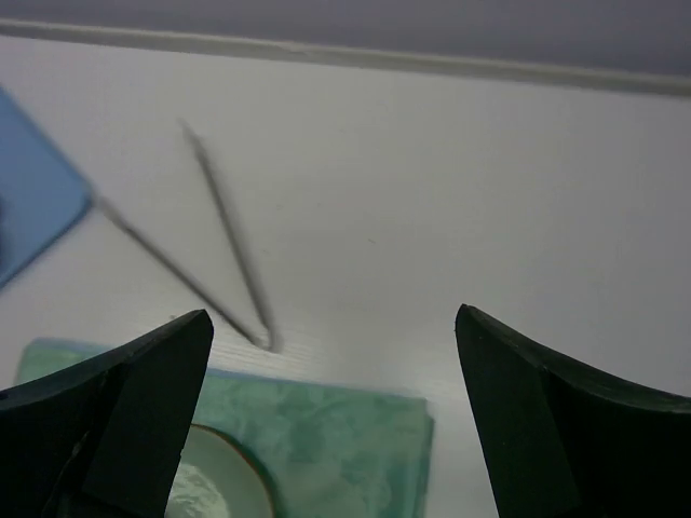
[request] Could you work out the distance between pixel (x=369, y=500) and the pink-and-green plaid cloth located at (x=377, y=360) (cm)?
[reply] Not in view.
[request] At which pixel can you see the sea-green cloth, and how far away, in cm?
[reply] (x=356, y=416), 37.2 centimetres
